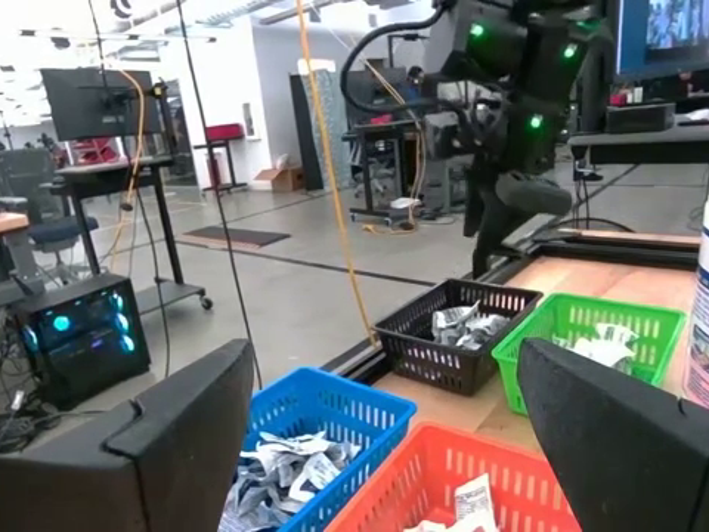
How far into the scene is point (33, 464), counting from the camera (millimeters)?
41 millimeters.
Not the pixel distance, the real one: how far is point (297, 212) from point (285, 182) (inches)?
31.8 inches.
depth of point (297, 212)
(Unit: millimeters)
4622 millimeters.
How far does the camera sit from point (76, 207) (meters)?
2.508 meters.
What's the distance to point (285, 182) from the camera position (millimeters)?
5290 millimeters.
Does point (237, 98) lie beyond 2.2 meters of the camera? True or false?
True.
